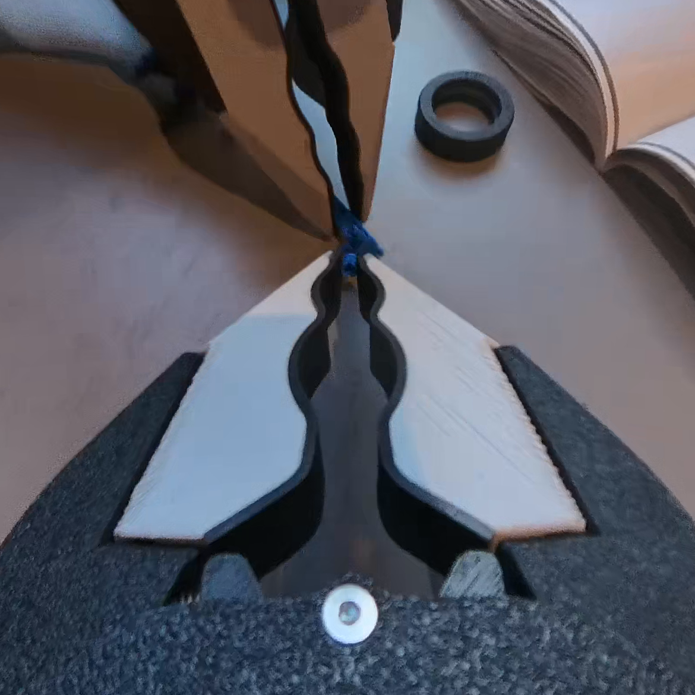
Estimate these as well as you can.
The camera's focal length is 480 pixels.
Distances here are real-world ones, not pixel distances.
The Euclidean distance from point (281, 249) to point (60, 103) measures 13.3 centimetres.
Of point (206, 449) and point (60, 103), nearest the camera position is point (206, 449).
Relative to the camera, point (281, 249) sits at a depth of 19.3 centimetres.
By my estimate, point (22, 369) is 17.7 centimetres from the camera.
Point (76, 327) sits 18.2 centimetres from the camera.
